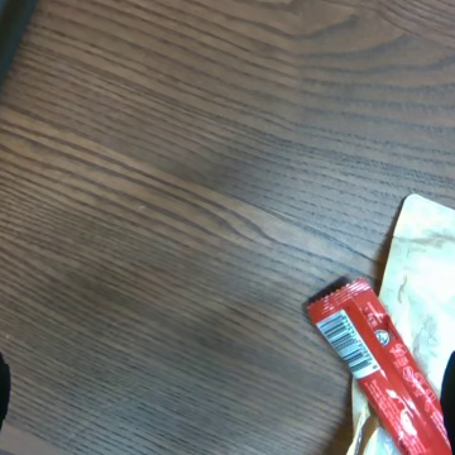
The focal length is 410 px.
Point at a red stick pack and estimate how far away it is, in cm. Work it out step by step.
Location: (349, 316)
Endpoints: (362, 389), (412, 358)
Apparent span = sqrt((412 - 362)**2 + (389 - 358)**2) = 59 px
Physical span ~ 2.9 cm
Depth = focal length * physical span / apparent span = 410 * 2.9 / 59 = 20.2 cm
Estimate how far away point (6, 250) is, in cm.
22.6
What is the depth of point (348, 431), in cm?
21.5
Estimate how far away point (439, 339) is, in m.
0.197
